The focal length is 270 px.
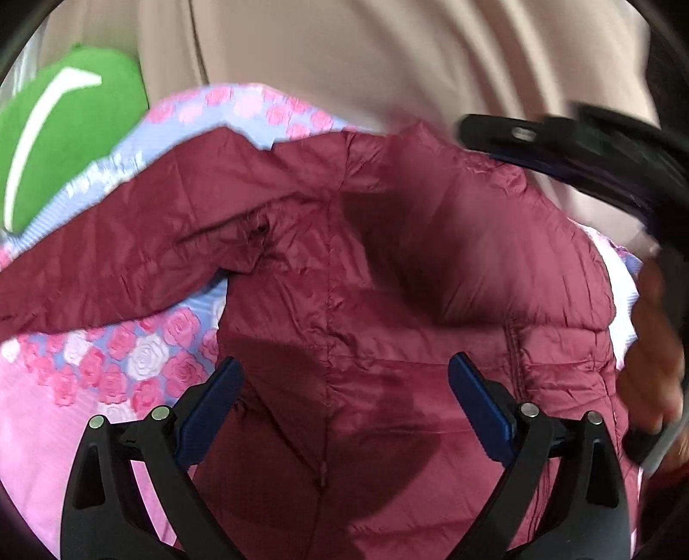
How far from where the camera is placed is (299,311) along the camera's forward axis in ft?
0.574

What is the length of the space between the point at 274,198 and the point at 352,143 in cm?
14.3

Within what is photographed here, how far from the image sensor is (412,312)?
0.196 metres

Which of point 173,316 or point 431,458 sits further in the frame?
point 173,316

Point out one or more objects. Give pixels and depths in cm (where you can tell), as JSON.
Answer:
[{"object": "jacket", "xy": [388, 302], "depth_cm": 19.6}, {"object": "green cushion", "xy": [65, 129]}, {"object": "bed", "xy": [52, 422]}]

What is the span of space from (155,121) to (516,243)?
0.447 m

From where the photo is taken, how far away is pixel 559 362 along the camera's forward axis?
19.1cm

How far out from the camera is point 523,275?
23.6 centimetres

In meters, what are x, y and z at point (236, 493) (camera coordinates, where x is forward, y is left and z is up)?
(0.098, 0.056, -0.110)

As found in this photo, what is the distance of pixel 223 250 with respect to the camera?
179 mm

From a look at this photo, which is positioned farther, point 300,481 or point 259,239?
point 259,239

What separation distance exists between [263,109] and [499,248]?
305mm

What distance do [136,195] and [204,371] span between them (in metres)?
0.170

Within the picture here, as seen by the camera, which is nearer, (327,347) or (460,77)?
(327,347)

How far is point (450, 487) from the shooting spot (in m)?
0.116

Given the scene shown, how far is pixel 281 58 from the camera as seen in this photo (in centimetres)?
21.7

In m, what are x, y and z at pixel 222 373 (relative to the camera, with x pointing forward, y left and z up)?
(0.094, 0.048, -0.036)

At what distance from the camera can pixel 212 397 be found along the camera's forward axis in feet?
0.270
